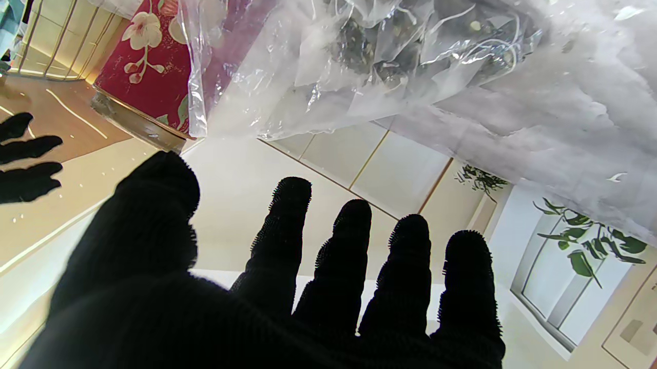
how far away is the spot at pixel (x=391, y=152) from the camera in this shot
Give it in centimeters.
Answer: The depth is 47.3 centimeters.
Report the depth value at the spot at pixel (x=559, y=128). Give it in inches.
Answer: Looks like 9.6 inches.
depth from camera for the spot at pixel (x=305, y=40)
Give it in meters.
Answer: Its depth is about 0.184 meters.
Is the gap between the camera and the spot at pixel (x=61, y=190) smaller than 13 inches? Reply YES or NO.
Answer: NO
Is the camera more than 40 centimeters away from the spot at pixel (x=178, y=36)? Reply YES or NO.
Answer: NO
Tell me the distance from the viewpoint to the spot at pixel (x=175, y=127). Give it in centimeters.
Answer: Roughly 26.7 centimeters.
